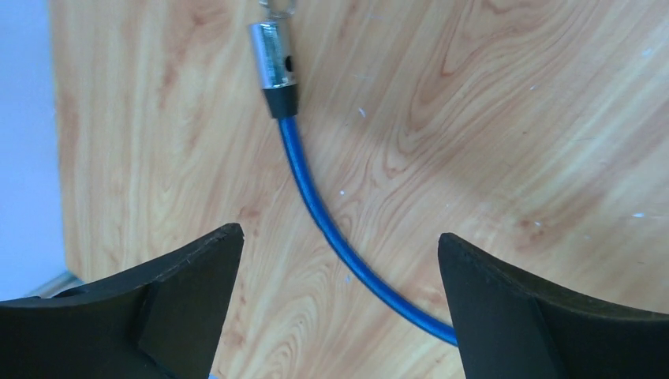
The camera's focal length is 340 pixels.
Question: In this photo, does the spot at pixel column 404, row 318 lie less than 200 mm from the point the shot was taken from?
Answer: Nope

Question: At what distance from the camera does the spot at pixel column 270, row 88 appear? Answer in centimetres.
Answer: Around 22.3 cm

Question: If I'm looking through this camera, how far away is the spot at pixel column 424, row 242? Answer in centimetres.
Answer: Around 25.5 cm

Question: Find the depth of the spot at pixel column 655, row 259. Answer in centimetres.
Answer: Around 20.1 cm

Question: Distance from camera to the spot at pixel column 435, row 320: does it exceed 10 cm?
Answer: Yep

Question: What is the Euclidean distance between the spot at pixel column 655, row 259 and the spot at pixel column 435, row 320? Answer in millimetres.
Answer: Around 149 mm

